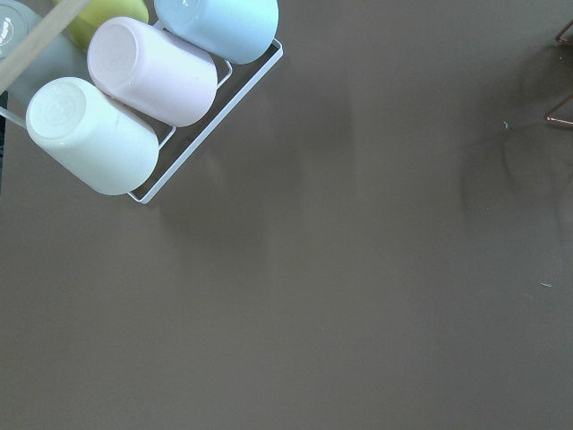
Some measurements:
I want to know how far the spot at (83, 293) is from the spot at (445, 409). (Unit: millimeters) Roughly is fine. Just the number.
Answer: 384
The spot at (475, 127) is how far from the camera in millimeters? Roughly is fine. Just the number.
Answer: 432
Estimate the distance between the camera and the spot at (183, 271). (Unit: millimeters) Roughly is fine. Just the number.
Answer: 437
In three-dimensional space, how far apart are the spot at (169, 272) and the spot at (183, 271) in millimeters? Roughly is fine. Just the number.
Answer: 15
